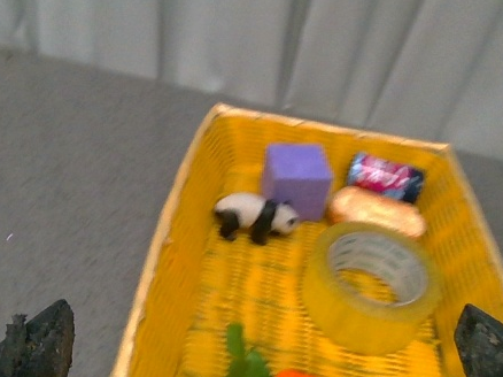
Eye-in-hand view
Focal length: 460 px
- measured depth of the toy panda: 18 inches.
